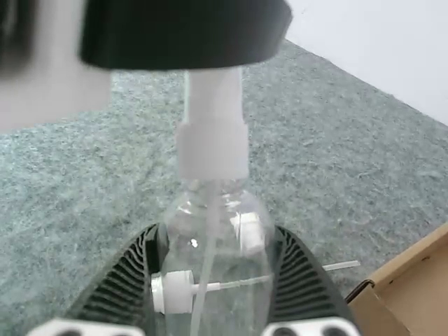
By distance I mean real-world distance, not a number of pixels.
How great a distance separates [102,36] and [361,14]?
1.637 ft

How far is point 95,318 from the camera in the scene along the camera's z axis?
78mm

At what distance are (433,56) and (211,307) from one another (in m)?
0.48

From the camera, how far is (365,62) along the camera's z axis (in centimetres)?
50.6

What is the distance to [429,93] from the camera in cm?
46.4

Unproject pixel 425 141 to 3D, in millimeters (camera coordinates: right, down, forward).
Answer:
(263, -36, 426)

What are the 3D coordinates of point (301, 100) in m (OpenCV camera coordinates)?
(0.103, -0.098, 0.457)

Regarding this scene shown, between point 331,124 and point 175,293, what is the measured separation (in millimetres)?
367

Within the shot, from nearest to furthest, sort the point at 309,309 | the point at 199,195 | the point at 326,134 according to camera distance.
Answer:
the point at 309,309
the point at 199,195
the point at 326,134

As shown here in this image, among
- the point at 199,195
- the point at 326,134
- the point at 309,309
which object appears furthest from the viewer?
the point at 326,134

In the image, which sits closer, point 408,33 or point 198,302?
point 198,302

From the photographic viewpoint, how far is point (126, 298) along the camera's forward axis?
0.09 m

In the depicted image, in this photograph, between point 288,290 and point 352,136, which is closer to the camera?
point 288,290

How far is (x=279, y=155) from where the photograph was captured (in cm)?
37.1

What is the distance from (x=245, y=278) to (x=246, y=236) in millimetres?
16

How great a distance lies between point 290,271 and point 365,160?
326mm

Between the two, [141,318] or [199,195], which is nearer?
[141,318]

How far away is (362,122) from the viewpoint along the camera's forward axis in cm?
43.9

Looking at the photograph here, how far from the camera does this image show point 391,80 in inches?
19.37

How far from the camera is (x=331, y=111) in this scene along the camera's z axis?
44.9cm

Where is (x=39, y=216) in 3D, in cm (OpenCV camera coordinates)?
(-14.3, 3.5, 23.8)

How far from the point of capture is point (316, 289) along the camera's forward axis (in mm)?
89
